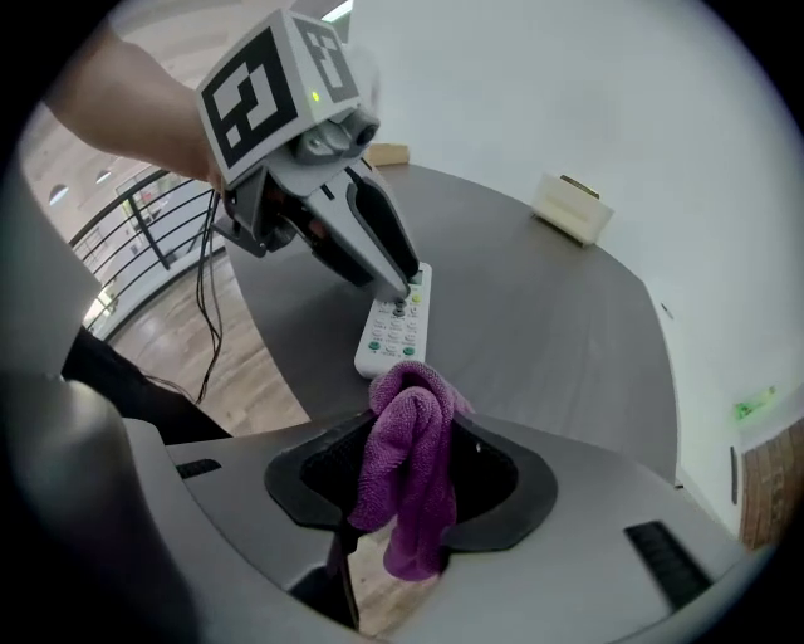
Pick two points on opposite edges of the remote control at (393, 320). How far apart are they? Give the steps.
Actual span ≈ 4.8 cm
Edge pixels: (368, 318), (428, 323)
Span in the image = √((428 − 368)² + (323 − 318)²) = 60 px
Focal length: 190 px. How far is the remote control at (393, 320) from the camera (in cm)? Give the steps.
Depth = focal length × actual span ÷ span in the image = 190 × 4.8 ÷ 60 = 15.2 cm
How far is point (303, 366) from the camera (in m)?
0.141
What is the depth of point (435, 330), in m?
0.177
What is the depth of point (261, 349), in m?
0.147
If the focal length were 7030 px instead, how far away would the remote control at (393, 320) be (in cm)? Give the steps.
Depth = focal length × actual span ÷ span in the image = 7030 × 4.8 ÷ 60 = 562.4 cm
